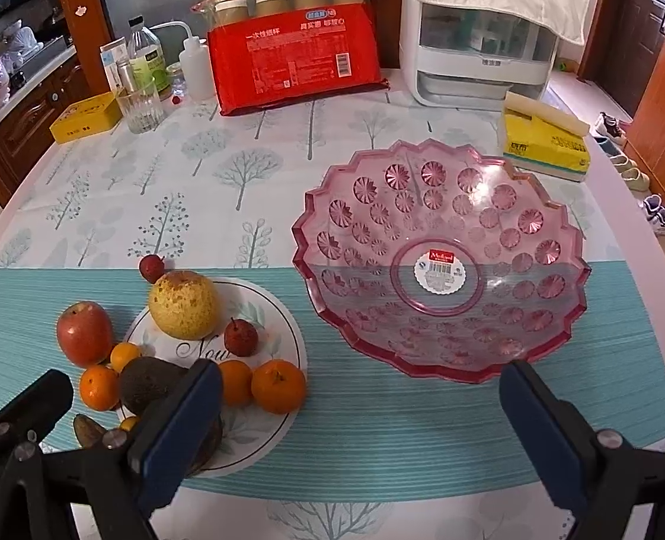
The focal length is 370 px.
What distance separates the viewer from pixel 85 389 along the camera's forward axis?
27.1cm

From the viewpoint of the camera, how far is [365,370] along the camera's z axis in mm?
309

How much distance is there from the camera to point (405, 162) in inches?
15.16

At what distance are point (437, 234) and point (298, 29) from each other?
400 millimetres

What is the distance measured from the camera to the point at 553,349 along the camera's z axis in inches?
9.16

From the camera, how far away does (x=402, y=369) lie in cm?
23.7

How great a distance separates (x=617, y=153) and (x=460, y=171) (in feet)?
6.500

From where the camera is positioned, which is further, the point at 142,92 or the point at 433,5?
the point at 142,92

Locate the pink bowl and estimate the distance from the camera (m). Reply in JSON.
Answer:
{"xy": [441, 262], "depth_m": 0.364}

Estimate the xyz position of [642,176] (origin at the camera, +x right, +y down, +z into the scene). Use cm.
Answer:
(168.2, -50.6, 139.1)

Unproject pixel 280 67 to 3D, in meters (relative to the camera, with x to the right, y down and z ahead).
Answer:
(-0.090, -0.326, 0.517)

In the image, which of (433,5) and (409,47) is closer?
(433,5)

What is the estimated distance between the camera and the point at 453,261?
36.3 centimetres

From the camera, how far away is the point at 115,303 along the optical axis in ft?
1.194

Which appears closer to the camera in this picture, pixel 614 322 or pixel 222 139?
pixel 614 322

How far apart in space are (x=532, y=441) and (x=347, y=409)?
221 mm

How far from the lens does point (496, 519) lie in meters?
0.219

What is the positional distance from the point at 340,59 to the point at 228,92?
194mm
